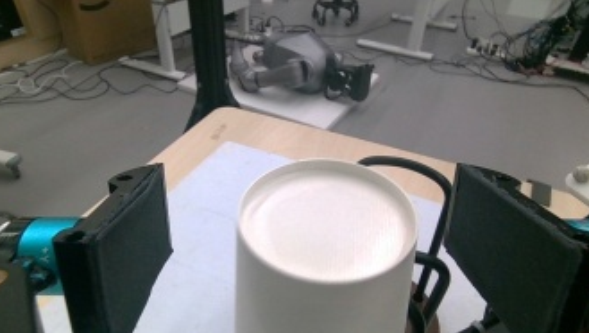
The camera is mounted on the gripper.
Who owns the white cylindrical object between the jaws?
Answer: The photo doesn't show that.
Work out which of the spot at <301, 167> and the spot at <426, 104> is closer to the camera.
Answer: the spot at <301, 167>
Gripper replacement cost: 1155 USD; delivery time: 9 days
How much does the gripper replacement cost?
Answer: 1155 USD
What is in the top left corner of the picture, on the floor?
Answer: It's a brown cardboard box.
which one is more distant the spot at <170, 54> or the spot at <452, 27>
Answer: the spot at <452, 27>
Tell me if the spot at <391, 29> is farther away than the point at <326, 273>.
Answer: yes
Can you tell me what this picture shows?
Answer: A gripper's two black jaws are on either side of a white cylindrical object on a wooden table, with a grey robotic device and cables on the floor behind.
